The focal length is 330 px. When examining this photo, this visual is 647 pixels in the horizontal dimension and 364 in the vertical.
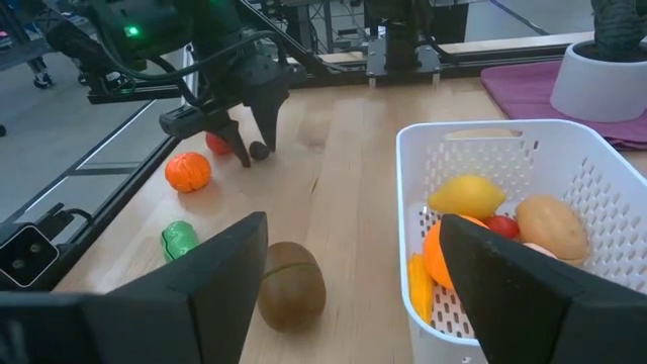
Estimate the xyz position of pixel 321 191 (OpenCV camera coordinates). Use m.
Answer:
(0.000, 0.013, 0.369)

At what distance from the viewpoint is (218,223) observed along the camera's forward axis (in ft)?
1.137

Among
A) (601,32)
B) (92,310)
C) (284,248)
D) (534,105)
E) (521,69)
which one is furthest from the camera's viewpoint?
(521,69)

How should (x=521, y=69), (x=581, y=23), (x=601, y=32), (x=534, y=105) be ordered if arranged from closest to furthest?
1. (x=601, y=32)
2. (x=534, y=105)
3. (x=521, y=69)
4. (x=581, y=23)

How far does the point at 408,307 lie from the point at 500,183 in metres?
0.201

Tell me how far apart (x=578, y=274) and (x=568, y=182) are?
0.256 m

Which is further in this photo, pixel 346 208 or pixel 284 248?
pixel 346 208

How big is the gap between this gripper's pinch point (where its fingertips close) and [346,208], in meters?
0.234

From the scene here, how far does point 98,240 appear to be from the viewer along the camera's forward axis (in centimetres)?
35.0

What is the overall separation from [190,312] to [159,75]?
32.0 centimetres

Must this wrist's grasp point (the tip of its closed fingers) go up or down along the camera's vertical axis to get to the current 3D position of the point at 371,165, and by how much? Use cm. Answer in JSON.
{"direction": "up", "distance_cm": 3.6}

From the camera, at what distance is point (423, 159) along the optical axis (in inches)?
11.87

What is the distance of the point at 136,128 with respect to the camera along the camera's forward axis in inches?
95.47

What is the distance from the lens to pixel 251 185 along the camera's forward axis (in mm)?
393

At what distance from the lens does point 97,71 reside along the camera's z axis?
634mm

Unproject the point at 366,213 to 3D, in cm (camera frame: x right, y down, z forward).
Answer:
(4.5, 3.4, 33.3)

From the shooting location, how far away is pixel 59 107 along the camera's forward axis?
9.840ft

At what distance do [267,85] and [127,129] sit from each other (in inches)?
99.33

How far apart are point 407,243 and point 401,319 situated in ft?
0.230

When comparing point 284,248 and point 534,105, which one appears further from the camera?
point 534,105

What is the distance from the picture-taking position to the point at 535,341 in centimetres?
6.5

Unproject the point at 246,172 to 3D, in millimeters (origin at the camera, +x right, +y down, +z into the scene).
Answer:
(-96, -10, 416)

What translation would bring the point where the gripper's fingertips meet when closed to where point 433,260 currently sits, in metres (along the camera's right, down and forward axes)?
(0.070, 0.040, 0.130)

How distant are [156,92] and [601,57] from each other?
709 mm

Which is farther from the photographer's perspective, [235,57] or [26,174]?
[26,174]

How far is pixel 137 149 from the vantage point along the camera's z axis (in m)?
2.158

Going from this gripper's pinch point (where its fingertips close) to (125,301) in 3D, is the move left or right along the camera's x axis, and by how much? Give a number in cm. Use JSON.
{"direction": "left", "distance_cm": 3.8}
